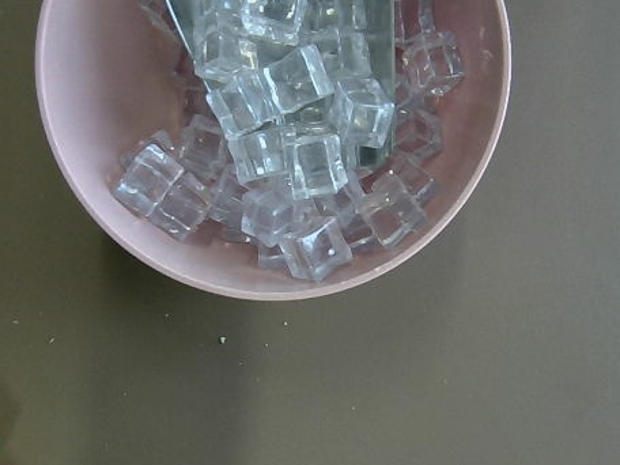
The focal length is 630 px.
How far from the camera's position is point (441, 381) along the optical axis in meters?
0.353

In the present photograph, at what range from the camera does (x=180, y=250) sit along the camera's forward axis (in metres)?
0.295

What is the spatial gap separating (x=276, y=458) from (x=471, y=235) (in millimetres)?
170

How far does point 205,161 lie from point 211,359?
0.392 feet

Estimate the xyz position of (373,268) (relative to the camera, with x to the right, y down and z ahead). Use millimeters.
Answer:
(27, 15, 264)

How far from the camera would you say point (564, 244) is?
35.3 centimetres

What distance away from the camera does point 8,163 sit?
0.371 m

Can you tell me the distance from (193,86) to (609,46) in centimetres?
23.3

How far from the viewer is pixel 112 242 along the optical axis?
1.203 ft

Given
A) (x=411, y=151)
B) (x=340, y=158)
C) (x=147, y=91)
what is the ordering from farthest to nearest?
(x=147, y=91)
(x=411, y=151)
(x=340, y=158)

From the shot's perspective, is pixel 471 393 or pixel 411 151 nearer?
pixel 411 151

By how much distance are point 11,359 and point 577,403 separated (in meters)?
0.326

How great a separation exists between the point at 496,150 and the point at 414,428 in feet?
0.544

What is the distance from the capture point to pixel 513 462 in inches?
13.74

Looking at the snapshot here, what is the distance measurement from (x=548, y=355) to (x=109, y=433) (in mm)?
256

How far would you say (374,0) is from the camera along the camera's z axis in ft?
0.914

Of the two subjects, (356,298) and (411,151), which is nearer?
(411,151)

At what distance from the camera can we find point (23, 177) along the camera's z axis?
0.371m

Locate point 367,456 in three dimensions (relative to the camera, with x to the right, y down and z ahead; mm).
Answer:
(33, 128, 353)

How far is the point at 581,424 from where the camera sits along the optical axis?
1.141ft

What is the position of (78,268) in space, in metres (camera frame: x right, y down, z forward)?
(-0.134, 0.021, 0.367)

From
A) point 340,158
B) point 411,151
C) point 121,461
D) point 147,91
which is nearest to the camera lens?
point 340,158

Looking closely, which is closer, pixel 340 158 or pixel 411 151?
pixel 340 158
